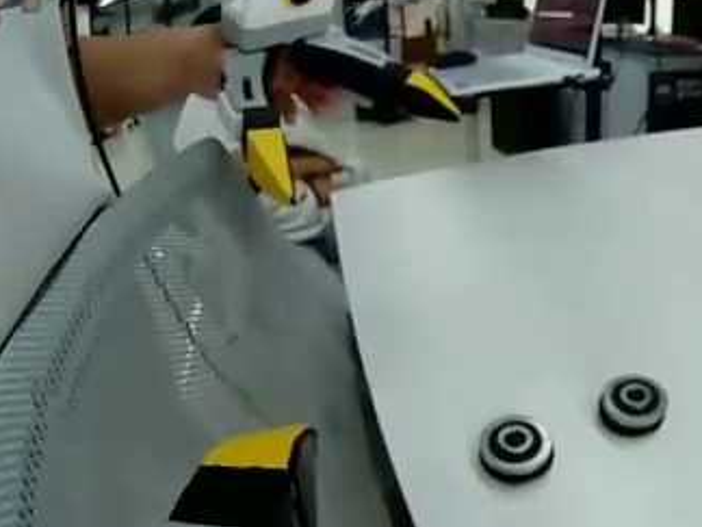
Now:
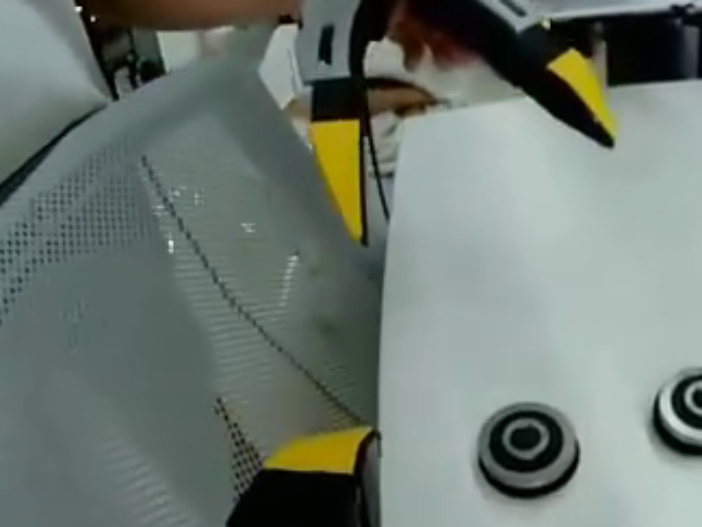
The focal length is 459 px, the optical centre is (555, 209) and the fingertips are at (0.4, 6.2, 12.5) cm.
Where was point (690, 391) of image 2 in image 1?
[624, 391]
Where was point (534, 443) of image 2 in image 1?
[521, 442]
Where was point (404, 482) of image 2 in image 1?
[421, 486]
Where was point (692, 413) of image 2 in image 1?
[627, 405]
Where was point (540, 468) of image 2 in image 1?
[529, 459]
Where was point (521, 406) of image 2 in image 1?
[507, 418]
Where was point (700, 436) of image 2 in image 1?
[637, 421]
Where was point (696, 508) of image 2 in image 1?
[643, 478]
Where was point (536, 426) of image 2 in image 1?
[521, 430]
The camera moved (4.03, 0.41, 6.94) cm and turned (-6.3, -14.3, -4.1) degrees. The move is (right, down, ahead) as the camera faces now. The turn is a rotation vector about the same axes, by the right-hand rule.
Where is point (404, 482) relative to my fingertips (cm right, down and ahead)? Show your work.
Match in image 1: (421, 486)
Lens distortion: large, but it has little effect on this depth
With the camera's turn undone = (421, 486) rotated by (6.3, 14.3, 4.1) degrees = (527, 406)
Shift in x = 527 − 404 = 123 px
Pixels from centre = 527 − 555 = -28 px
Depth = (focal length × move right − pixels from centre × move ahead) ÷ shift = (459 × 4.03 − (-28) × 6.94) ÷ 123 = (1849.77 − (-194.32)) ÷ 123 = 2044.09 ÷ 123 = 16.6 cm
Right of the camera ≈ -6.6 cm
Down from the camera ≈ 11.8 cm
Offset = (right, down, depth) − fingertips = (-6.6, 11.8, 16.6) − (0.4, 6.2, 12.5) = (-7.0, 5.6, 4.1) cm
Would the fingertips close on that exact spot? no
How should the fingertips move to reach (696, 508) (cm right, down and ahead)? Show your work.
Match in image 1: (643, 478)
Lens distortion: too large to triangulate
Depth ≈ 15.8 cm
Right of the camera ≈ 6.0 cm
Down from the camera ≈ 12.7 cm
Offset = (right, down, depth) − fingertips = (6.0, 12.7, 15.8) − (0.4, 6.2, 12.5) = (5.6, 6.5, 3.3) cm
Would the fingertips close on that exact spot? no
